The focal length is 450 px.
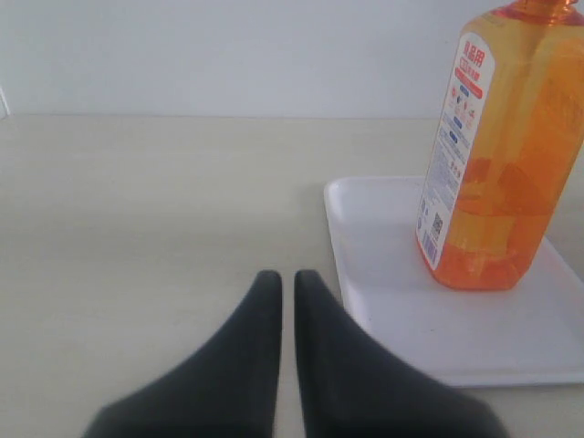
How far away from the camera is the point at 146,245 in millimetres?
419

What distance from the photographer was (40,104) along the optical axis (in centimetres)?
66.1

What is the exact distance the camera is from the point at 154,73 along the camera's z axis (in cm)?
63.6

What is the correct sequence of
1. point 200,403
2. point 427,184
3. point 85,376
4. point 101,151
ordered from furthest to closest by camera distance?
point 101,151 > point 427,184 > point 85,376 > point 200,403

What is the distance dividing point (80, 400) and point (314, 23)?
19.83 inches

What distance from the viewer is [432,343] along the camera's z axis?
12.77 inches

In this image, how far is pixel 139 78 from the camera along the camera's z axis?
2.099 ft

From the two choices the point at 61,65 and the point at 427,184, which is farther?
the point at 61,65

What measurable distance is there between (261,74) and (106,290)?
38.3 cm

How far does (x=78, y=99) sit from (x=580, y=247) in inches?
25.66

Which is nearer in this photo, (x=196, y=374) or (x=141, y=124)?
(x=196, y=374)

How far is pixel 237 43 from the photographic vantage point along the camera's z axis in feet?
2.010

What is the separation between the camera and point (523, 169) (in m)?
0.311

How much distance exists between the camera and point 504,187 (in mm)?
320

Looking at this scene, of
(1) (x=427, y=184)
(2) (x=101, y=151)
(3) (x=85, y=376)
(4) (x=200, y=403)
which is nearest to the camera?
(4) (x=200, y=403)

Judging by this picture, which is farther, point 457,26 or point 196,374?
point 457,26

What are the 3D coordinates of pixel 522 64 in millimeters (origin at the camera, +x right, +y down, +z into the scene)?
(142, -82, 277)

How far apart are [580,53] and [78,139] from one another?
0.569m

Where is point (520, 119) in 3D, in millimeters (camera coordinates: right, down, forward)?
(149, -52, 293)

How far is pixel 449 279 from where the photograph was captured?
365 millimetres

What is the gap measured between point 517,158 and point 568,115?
0.039m

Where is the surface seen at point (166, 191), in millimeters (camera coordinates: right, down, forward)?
(-137, -8, 499)
